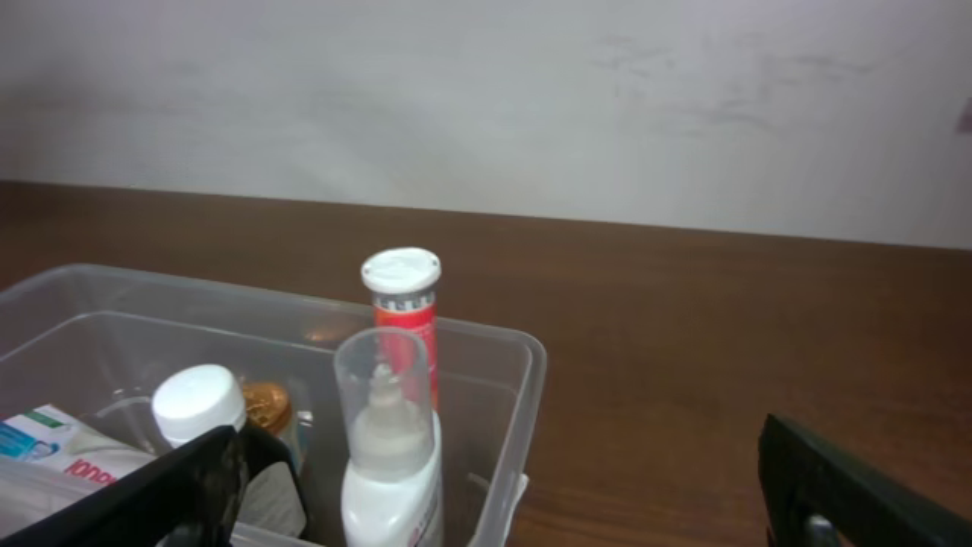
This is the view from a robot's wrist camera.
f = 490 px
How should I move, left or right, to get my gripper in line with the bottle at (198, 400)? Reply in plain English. The bottle at (198, 400) is positioned to the gripper's left.
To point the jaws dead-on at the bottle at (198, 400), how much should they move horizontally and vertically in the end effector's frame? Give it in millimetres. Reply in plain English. To line the gripper up with the bottle at (198, 400) in its own frame, it should move 109mm to the left and 52mm down.
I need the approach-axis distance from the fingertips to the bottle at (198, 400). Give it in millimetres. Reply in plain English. Ignoring sideways offset, the bottle at (198, 400) is ahead of the fingertips along the approach axis by 78mm.
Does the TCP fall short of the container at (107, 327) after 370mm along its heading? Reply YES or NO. NO
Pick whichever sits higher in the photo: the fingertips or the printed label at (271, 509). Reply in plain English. In the photo, the fingertips appear higher than the printed label at (271, 509).
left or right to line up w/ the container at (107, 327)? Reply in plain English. Relative to the gripper, the container at (107, 327) is on the left.
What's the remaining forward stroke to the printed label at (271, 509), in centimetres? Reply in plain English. The forward distance from the fingertips along the gripper's axis to the printed label at (271, 509) is 8.6cm.
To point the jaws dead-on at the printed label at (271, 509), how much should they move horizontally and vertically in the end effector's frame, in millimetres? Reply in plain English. To line the gripper up with the printed label at (271, 509) in its own frame, it should move 97mm to the left and 121mm down.
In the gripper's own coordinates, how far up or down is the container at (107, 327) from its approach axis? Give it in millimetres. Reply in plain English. The TCP, moving up or down in the gripper frame to center on the container at (107, 327), needs to go 99mm down.
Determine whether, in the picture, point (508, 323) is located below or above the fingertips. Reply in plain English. Point (508, 323) appears above the fingertips in the picture.
